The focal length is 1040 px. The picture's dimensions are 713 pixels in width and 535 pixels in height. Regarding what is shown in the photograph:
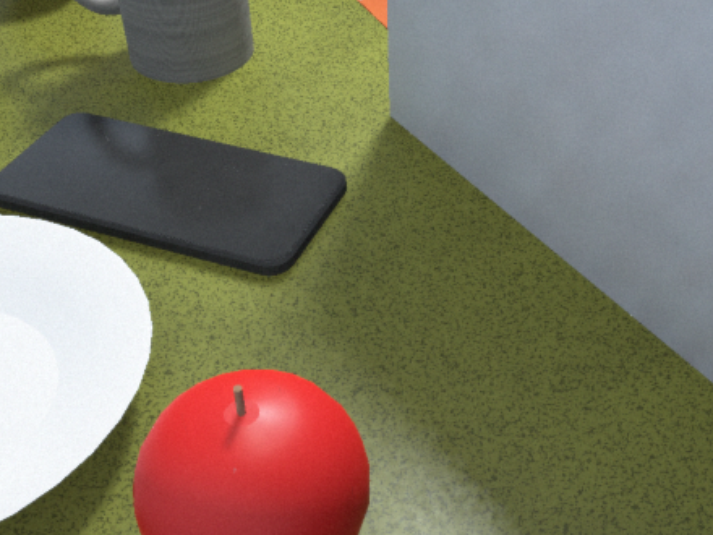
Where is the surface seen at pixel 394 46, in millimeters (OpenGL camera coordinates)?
(18, 106, -498)

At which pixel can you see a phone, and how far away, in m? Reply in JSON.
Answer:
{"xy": [172, 192], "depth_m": 0.472}

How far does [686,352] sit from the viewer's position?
0.389 m

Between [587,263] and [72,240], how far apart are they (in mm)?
210

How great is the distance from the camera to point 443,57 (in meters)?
0.463

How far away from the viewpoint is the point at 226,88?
555mm

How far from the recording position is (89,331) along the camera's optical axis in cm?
40.1

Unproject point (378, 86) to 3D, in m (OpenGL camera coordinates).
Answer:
(0.012, 0.096, -0.551)

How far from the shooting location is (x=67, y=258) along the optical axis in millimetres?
423

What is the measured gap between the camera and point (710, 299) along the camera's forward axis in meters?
0.365

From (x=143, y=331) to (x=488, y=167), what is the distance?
6.81 inches

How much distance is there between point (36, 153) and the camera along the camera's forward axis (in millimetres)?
500

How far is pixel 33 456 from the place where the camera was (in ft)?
1.178
